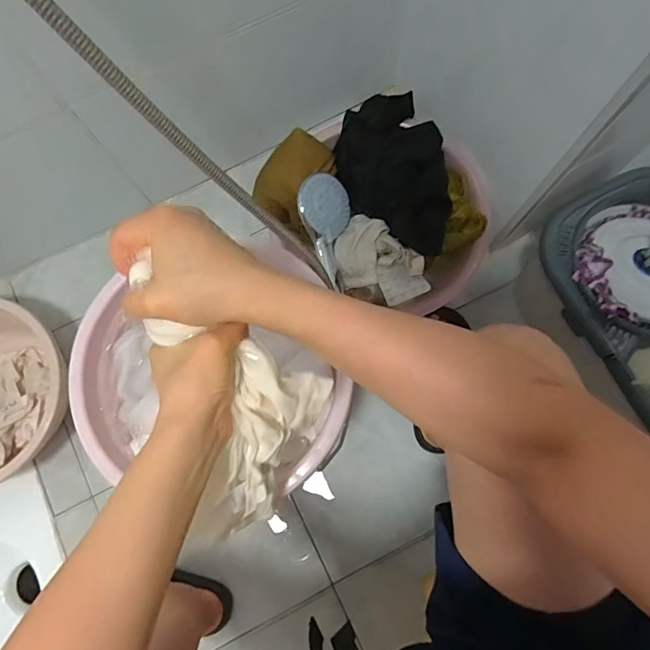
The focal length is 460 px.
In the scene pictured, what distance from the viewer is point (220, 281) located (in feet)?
0.92

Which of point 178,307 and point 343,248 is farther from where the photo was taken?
point 343,248

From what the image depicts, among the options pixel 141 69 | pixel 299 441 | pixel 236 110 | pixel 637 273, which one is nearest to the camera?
pixel 299 441

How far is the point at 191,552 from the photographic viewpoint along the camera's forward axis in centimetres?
73.7

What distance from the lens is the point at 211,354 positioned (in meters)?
0.31

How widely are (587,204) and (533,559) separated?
1.564 ft

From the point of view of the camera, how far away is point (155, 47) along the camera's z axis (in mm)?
699

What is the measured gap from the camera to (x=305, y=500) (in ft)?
2.50

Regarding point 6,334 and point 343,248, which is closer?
point 343,248

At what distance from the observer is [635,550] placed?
0.20 metres

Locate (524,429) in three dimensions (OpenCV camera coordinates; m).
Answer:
(0.110, 0.058, 0.254)

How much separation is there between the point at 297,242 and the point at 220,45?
41.5cm

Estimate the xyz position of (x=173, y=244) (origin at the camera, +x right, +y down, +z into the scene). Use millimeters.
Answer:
(-94, -50, 286)

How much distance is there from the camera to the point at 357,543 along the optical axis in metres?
0.75

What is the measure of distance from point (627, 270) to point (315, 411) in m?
0.52

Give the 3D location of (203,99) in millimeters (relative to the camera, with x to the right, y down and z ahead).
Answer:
(-201, -374, 762)

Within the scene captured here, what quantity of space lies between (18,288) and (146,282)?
739 millimetres

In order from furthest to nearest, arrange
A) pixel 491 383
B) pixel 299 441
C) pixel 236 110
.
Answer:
pixel 236 110
pixel 299 441
pixel 491 383

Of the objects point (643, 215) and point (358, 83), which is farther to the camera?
point (358, 83)

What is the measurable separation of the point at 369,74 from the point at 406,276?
0.34 metres

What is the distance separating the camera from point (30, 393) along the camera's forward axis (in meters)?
0.78

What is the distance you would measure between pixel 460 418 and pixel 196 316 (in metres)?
0.17

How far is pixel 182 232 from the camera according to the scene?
0.29 meters
